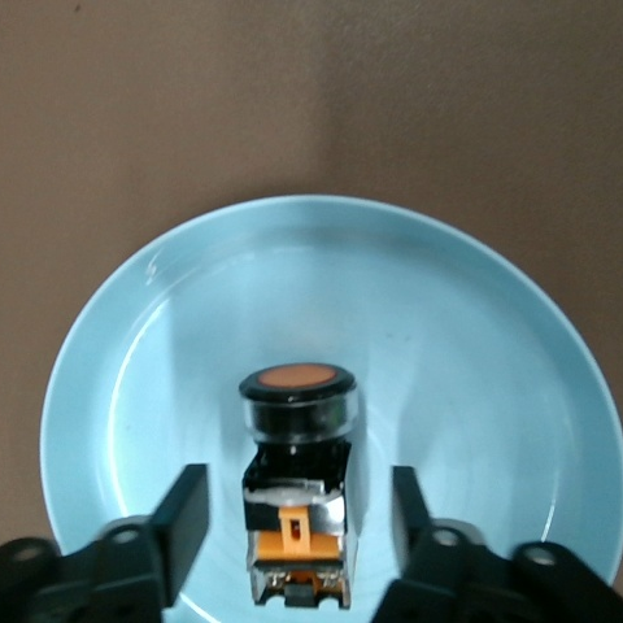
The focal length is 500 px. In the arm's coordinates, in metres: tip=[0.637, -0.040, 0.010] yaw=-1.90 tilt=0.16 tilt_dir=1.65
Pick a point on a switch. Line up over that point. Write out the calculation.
Switch: at (297, 483)
Going straight down, the gripper lands at: (298, 507)
Error right in the picture ≈ 0.006 m
Error up in the picture ≈ 0.021 m
Picture right, in the arm's axes = (cos(yaw), sin(yaw)) = (cos(-1.90), sin(-1.90)) = (-0.323, -0.946)
Picture up, in the arm's axes = (-sin(yaw), cos(yaw)) = (0.946, -0.323)
Move = error right * picture right + error up * picture up = 0.006 * (-0.323, -0.946) + 0.021 * (0.946, -0.323) = (0.018, -0.012) m
Target = tip + move = (0.637, -0.040) + (0.018, -0.012) = (0.655, -0.052) m
Distance to move = sqrt(0.018^2 + (-0.012)^2) = 0.022 m
Lined up to begin with (within 0.02 m)? 0.022 >= 0.02, so no
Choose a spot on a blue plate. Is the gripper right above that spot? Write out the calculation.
Blue plate: at (495, 377)
Going straight down, the gripper lands at: (298, 507)
Error right in the picture ≈ 0.063 m
Error up in the picture ≈ 0.043 m
Picture right, in the arm's axes = (cos(yaw), sin(yaw)) = (cos(-1.90), sin(-1.90)) = (-0.323, -0.946)
Picture up, in the arm's axes = (-sin(yaw), cos(yaw)) = (0.946, -0.323)
Move = error right * picture right + error up * picture up = 0.063 * (-0.323, -0.946) + 0.043 * (0.946, -0.323) = (0.020, -0.073) m
Target = tip + move = (0.637, -0.040) + (0.020, -0.073) = (0.657, -0.113) m
Distance to move = sqrt(0.020^2 + (-0.073)^2) = 0.076 m
Lined up (within 0.02 m)? 0.076 >= 0.02, so no
